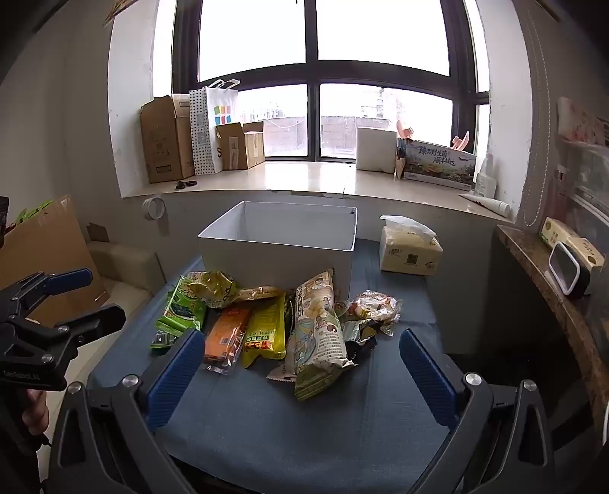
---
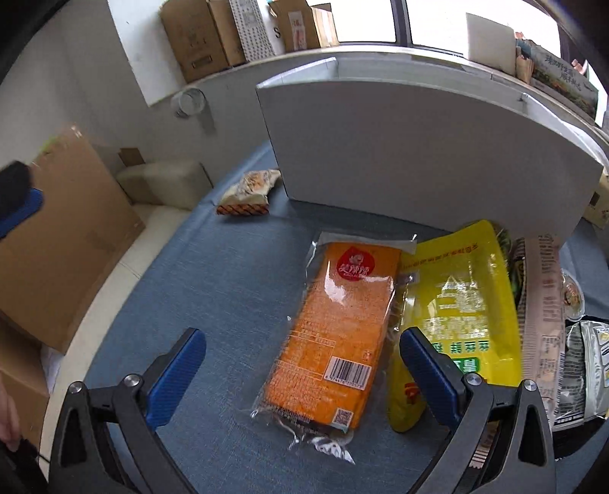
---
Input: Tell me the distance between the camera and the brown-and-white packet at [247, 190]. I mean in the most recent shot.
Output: approximately 22.9 centimeters
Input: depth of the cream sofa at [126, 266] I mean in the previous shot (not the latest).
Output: approximately 85.5 centimeters
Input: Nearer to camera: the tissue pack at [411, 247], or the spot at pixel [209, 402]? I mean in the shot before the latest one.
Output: the spot at pixel [209, 402]
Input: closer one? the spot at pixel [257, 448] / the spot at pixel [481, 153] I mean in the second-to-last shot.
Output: the spot at pixel [257, 448]
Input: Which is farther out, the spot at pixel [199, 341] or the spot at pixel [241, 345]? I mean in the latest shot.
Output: the spot at pixel [241, 345]
